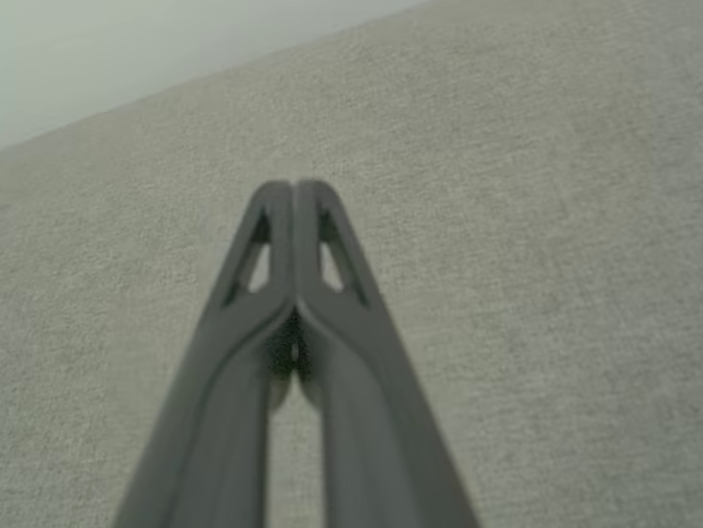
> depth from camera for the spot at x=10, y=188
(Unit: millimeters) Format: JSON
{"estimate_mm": 469}
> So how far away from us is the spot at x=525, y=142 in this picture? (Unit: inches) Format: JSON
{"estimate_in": 12.3}
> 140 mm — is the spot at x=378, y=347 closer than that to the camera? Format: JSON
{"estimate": true}
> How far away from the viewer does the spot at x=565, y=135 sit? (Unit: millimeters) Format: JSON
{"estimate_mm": 307}
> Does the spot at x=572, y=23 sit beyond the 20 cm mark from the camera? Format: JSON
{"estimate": true}
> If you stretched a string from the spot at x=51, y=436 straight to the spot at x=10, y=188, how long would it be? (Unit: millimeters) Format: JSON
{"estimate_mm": 245}
